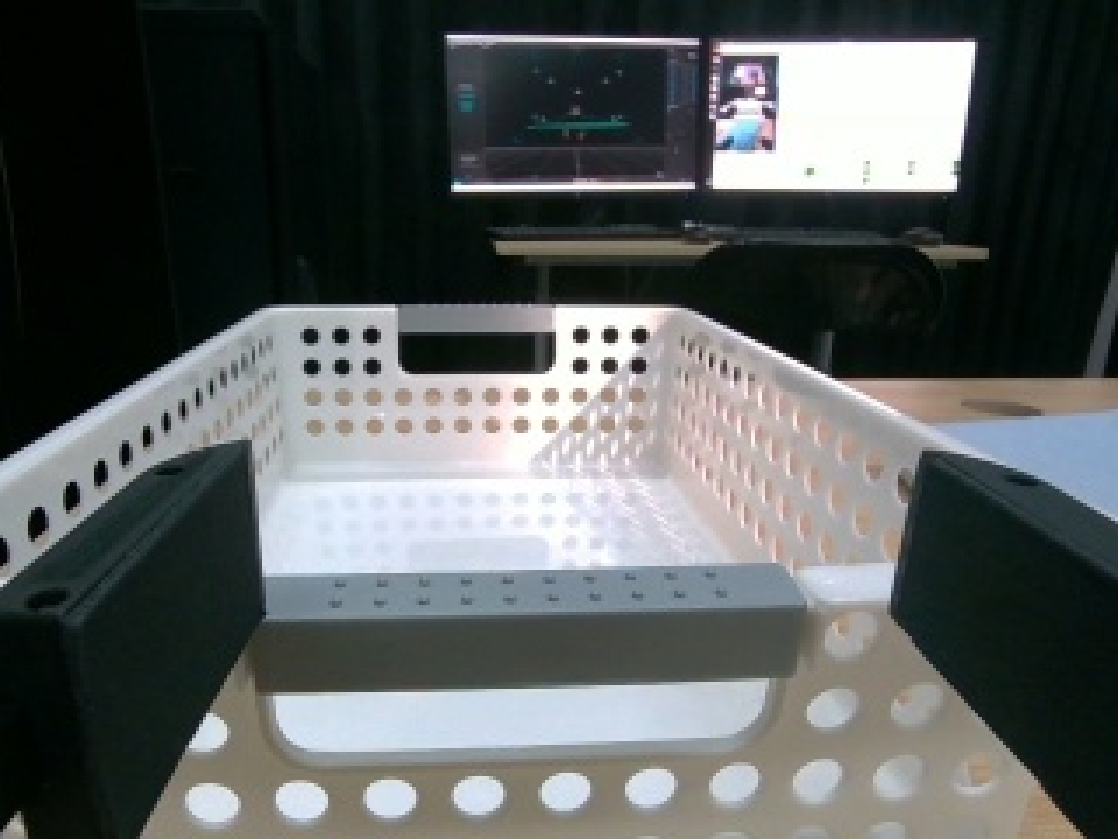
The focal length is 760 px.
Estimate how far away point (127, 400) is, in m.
0.21
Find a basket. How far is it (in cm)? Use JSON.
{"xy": [494, 508], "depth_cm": 35.4}
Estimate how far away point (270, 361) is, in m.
0.36
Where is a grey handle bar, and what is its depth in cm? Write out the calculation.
Position in the image: (529, 620)
Edge pixels: (529, 573), (532, 688)
Span in pixels = √((532 - 529)² + (688 - 573)²) = 115 px
True span ≈ 1.8 cm
Distance from the camera = focal length · true span / span in pixels = 760 · 1.8 / 115 = 11.9 cm
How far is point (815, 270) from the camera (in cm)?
128.4
